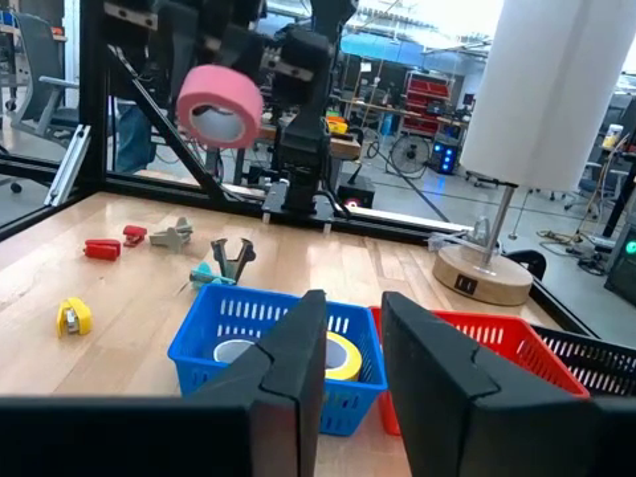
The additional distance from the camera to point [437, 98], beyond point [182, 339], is 389.7cm.
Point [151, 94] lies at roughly 69.4cm from the camera.
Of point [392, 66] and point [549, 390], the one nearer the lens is point [549, 390].
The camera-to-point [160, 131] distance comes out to 70.4cm.
